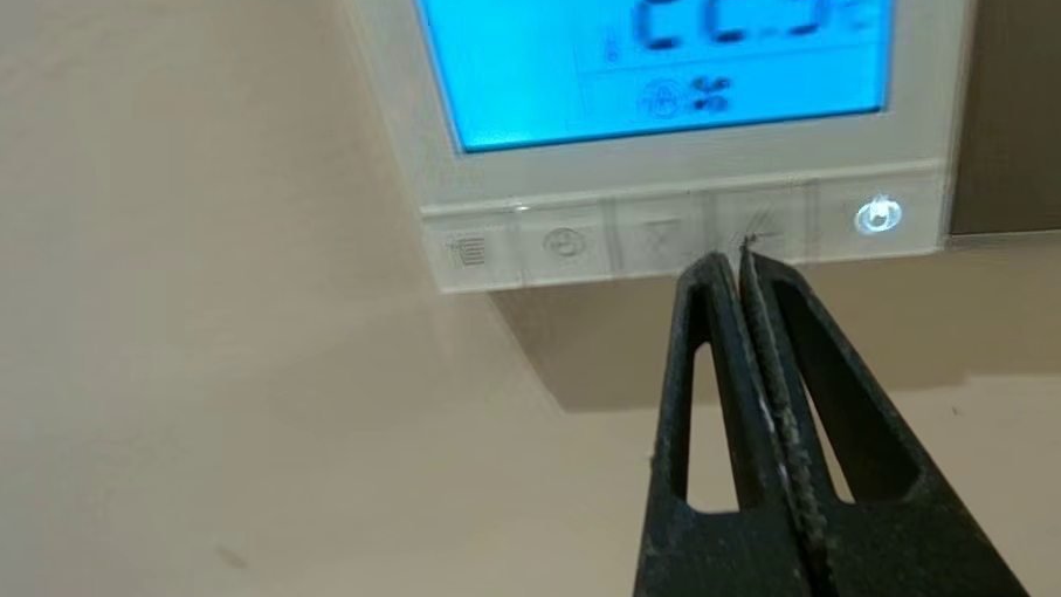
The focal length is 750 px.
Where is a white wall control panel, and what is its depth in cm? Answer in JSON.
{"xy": [938, 46], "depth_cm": 10.8}
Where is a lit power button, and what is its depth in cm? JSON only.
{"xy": [879, 217], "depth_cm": 12.3}
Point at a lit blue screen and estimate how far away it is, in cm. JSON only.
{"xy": [646, 11], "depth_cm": 10.7}
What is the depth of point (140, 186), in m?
0.149
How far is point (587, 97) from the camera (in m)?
0.115
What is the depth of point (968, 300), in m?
0.154
